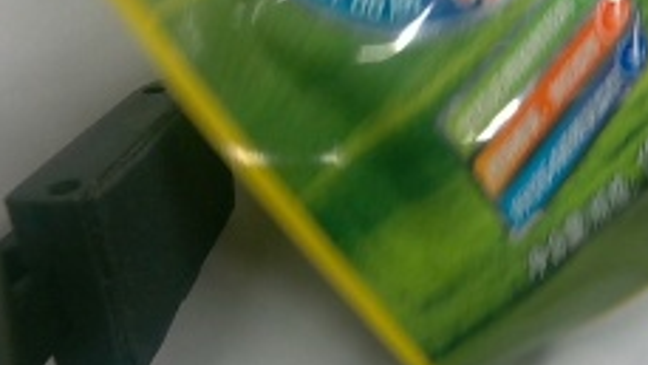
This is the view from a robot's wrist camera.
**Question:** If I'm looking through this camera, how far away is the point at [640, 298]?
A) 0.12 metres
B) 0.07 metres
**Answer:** A) 0.12 metres

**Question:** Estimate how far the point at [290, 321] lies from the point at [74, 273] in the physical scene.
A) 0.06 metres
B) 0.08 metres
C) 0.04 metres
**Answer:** C) 0.04 metres

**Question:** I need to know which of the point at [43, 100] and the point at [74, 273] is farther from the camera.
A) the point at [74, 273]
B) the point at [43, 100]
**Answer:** B) the point at [43, 100]

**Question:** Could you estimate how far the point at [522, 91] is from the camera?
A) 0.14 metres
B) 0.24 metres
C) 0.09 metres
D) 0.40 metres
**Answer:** C) 0.09 metres

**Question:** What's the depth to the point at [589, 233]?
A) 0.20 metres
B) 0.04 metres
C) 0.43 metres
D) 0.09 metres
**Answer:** D) 0.09 metres

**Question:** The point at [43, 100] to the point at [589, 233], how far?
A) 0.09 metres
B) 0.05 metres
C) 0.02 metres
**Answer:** A) 0.09 metres

